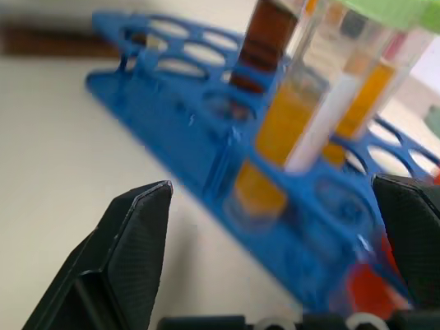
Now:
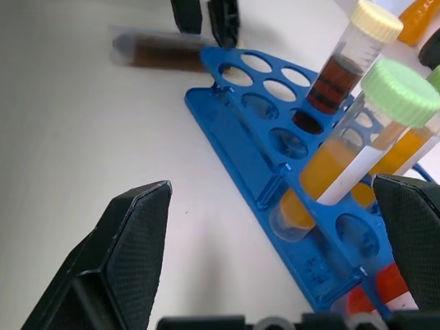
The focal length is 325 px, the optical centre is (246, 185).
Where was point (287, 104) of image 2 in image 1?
[217, 68]
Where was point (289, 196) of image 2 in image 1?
[246, 172]
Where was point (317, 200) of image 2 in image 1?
[286, 168]
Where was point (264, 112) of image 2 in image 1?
[191, 77]
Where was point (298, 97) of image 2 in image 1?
[230, 58]
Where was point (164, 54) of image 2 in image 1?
[47, 30]
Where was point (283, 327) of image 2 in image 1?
on the gripper
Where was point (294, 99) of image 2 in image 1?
[224, 67]
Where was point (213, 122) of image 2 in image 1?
[128, 103]
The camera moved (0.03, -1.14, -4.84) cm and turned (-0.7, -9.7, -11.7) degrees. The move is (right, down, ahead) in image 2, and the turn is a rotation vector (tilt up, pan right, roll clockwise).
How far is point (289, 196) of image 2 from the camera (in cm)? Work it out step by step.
In image 1: (246, 172)
Lens distortion: small
Without the rotation = (246, 172) rotated by (0.7, 9.7, 11.7) degrees = (304, 174)
Shift in y = 174 - 196 = -22 px
Pixels from centre = 174 - 185 = -11 px
Depth = (focal length * move down - pixels from centre * move ahead) / shift = (325 * (-1.14) - (-11) * (-4.84)) / (-22) = (-370.5 - 53.24) / (-22) = -423.74 / (-22) = 19.3 cm
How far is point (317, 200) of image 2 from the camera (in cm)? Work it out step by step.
In image 1: (286, 168)
Lens distortion: small
Without the rotation = (286, 168) rotated by (0.7, 9.7, 11.7) degrees = (346, 178)
Shift in x = 346 - 317 = 29 px
Pixels from centre = 346 - 246 = 100 px
Depth = (focal length * move right - pixels from centre * move ahead) / shift = (325 * 0.03 - 100 * (-4.84)) / 29 = (9.75 - (-484)) / 29 = 493.75 / 29 = 17.0 cm
